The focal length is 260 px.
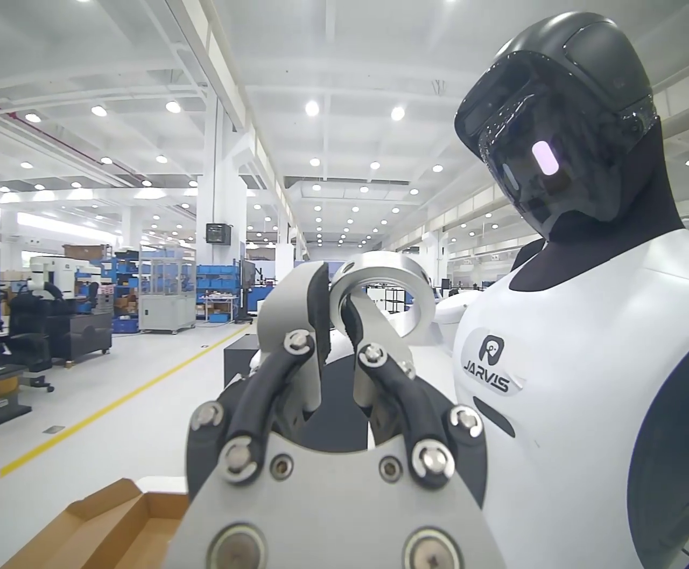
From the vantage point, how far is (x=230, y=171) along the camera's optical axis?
601.4cm

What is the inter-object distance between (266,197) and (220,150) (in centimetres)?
234.7

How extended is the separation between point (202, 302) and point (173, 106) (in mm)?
4547

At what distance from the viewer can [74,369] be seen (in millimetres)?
3285

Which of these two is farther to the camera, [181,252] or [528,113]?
[181,252]

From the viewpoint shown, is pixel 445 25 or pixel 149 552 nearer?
pixel 149 552

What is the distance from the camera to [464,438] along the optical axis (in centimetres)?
6.9

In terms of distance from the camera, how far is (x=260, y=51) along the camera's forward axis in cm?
422.1

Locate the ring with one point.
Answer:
[382, 303]

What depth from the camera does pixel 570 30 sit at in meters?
0.201

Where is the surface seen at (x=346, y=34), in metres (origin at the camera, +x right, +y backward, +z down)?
(0.168, -3.904, -4.048)

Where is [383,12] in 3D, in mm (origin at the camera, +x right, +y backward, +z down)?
(709, -3552, -4087)

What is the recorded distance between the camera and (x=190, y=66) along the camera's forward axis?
4205 millimetres

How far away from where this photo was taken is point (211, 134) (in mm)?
5210

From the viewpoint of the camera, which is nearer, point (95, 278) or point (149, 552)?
point (149, 552)

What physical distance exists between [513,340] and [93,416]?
10.741ft

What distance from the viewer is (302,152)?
674.2cm

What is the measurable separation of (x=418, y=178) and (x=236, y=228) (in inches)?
205.23
